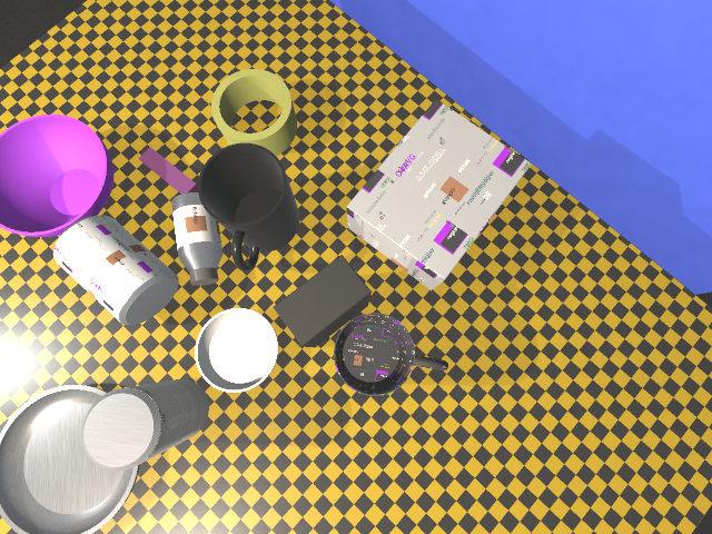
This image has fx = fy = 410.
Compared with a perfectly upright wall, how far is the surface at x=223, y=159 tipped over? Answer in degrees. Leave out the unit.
1
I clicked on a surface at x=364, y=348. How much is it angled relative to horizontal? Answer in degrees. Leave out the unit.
0
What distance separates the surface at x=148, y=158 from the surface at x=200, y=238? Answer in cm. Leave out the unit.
14.2
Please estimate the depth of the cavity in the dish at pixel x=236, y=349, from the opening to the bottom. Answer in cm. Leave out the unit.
2.1
